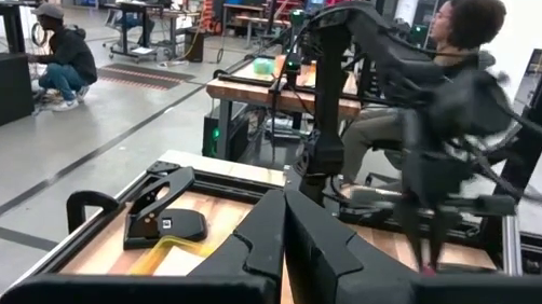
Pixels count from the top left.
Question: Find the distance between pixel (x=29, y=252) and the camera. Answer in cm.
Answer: The depth is 173.6 centimeters.

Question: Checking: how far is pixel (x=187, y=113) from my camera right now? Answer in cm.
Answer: Close to 390.1 centimeters.

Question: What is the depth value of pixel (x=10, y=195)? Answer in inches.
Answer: Approximately 85.0 inches.

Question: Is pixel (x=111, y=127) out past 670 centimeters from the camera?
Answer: Nope

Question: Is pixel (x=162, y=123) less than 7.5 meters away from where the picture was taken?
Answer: Yep

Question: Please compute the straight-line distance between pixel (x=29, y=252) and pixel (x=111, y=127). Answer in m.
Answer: That's roughly 1.778 meters.

